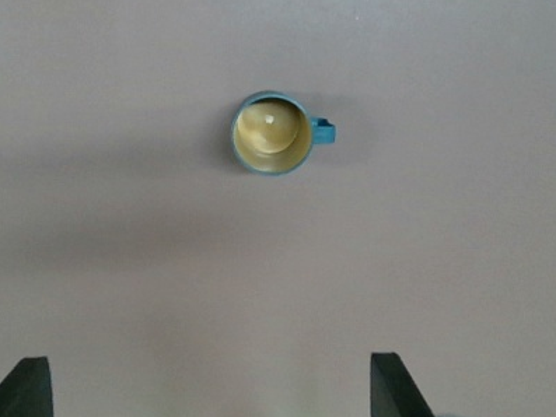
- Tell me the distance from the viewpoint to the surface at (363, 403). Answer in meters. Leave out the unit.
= 0.740
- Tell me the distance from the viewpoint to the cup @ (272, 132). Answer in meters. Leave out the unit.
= 0.625
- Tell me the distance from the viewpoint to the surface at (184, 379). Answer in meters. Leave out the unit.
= 0.723
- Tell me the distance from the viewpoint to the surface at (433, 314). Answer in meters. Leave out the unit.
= 0.704
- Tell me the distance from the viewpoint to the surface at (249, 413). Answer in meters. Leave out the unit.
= 0.740
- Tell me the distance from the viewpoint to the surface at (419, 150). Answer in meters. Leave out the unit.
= 0.642
